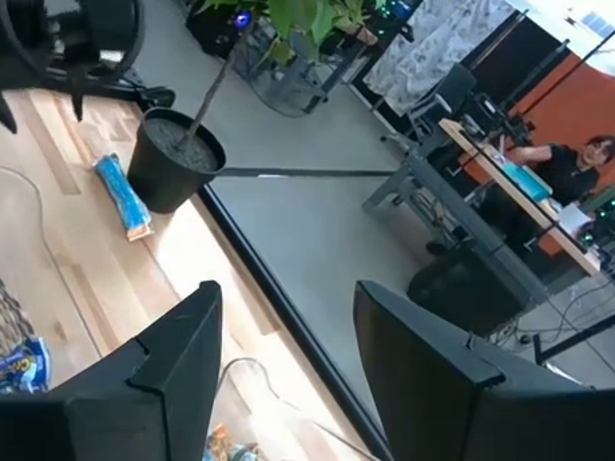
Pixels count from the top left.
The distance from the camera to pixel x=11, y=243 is 40 cm.
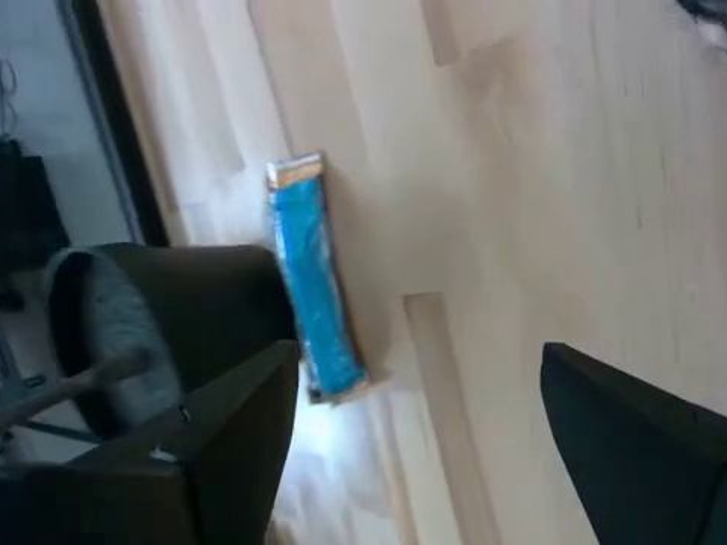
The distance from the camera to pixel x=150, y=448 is 6 cm.
